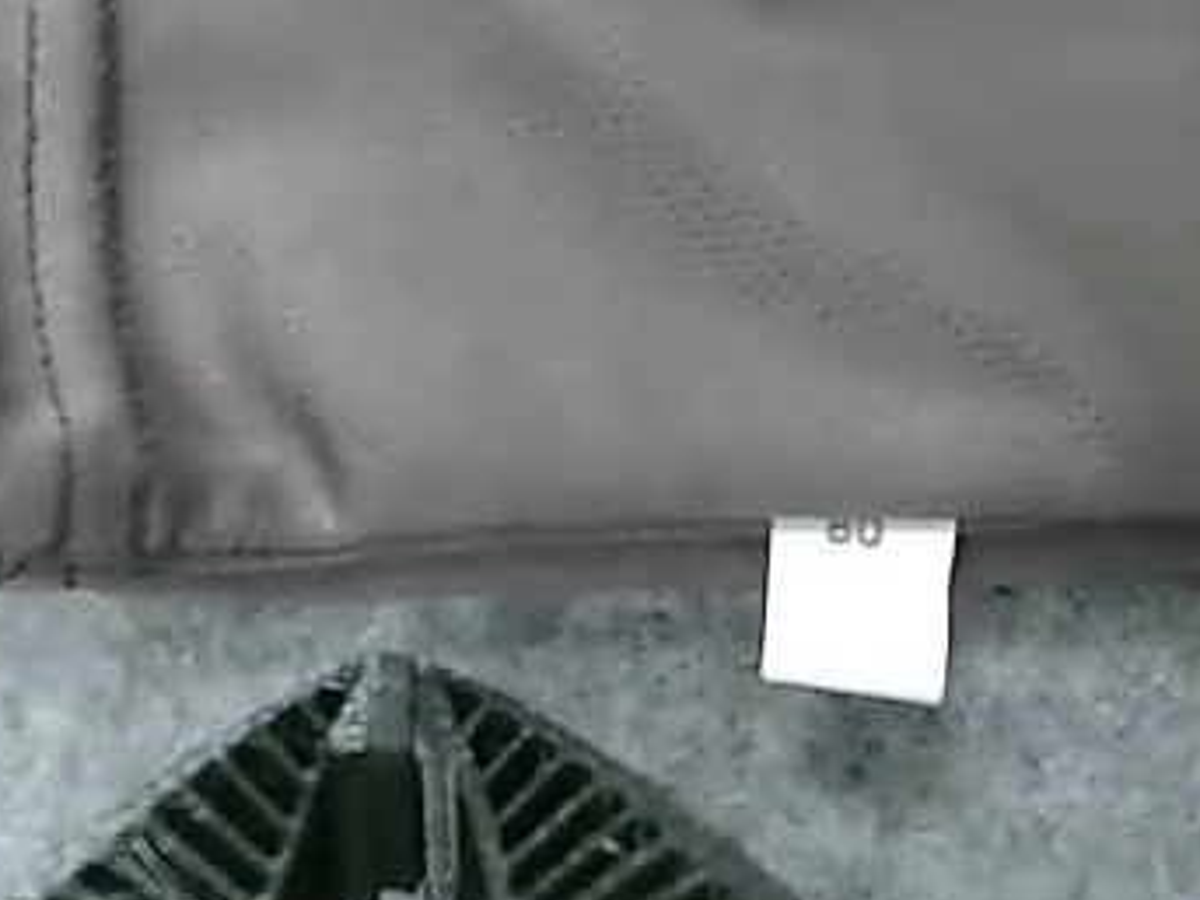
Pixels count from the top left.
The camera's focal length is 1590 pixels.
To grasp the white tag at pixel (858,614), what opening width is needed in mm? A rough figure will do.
14 millimetres
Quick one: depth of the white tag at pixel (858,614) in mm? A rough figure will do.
125 millimetres
